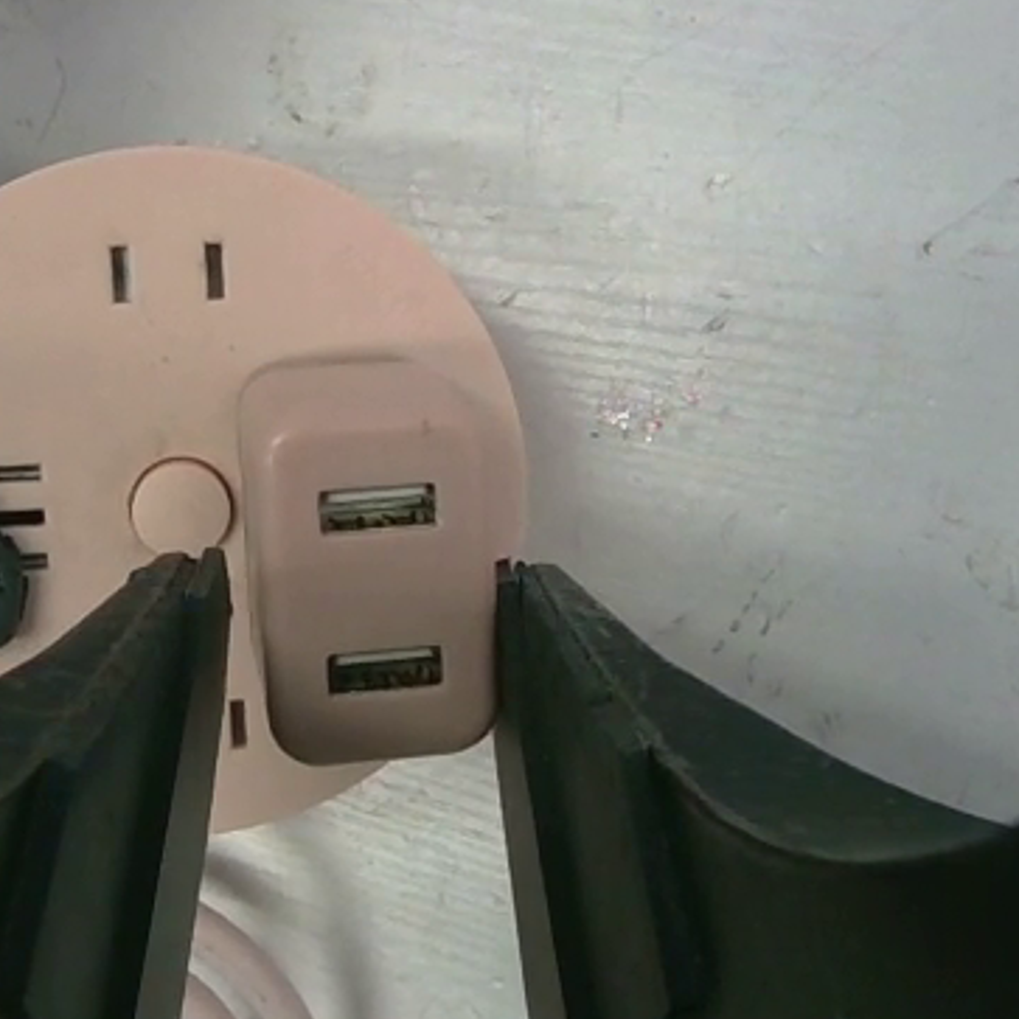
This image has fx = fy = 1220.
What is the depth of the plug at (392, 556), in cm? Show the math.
True size ≈ 2.8 cm
Edges: (254, 568), (500, 548)
Apparent size = √((500 - 254)² + (568 - 548)²) = 247 px
Distance = focal length × true size / apparent size = 1220 × 2.8 / 247 = 13.8 cm
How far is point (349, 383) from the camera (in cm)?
14.5
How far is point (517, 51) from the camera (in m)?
0.225
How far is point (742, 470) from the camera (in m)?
0.209
